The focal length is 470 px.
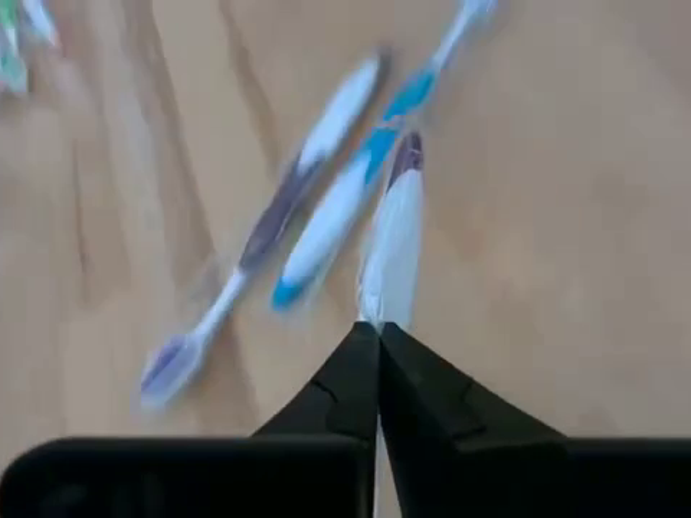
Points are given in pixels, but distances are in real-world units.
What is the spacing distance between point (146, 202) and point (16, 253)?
3.50 inches

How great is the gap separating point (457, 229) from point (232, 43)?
168 mm

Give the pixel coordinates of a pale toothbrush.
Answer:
(396, 236)

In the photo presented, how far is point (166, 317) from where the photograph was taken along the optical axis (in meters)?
0.204

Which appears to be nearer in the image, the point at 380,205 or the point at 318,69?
the point at 380,205

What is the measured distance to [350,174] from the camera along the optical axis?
18.9 centimetres

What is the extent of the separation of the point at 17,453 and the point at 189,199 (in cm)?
14.0

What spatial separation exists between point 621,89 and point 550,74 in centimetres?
2.6

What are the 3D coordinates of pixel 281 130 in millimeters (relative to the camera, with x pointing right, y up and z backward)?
(-31, 61, -221)

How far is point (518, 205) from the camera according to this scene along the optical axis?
173 mm

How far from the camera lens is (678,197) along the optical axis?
15.7cm

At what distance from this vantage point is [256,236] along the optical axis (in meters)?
0.198

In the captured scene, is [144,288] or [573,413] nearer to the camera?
[573,413]

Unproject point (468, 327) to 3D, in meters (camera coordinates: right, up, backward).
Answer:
(0.043, -0.024, -0.164)

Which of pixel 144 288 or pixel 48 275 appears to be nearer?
pixel 144 288

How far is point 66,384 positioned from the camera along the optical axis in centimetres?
20.9

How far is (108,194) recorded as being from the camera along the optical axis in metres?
0.244

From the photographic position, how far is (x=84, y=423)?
199 mm
